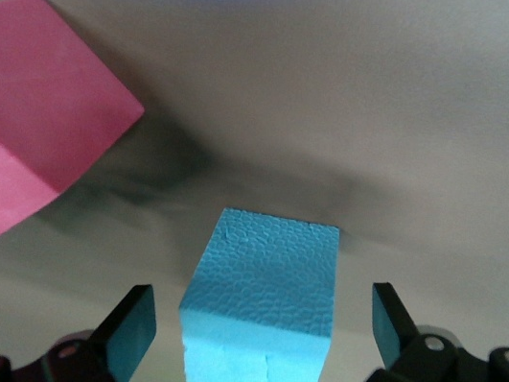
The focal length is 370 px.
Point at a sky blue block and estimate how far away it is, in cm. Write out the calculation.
Position in the image: (263, 290)
Opposite edges: (185, 293), (333, 304)
Apparent size = √((333 - 185)² + (304 - 293)²) = 148 px
Physical size ≈ 5.5 cm
Depth = focal length · physical size / apparent size = 370 · 5.5 / 148 = 13.8 cm
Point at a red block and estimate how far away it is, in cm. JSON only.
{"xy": [37, 113], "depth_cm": 11.9}
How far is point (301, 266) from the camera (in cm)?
15.3
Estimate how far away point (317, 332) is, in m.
0.13
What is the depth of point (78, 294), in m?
0.25
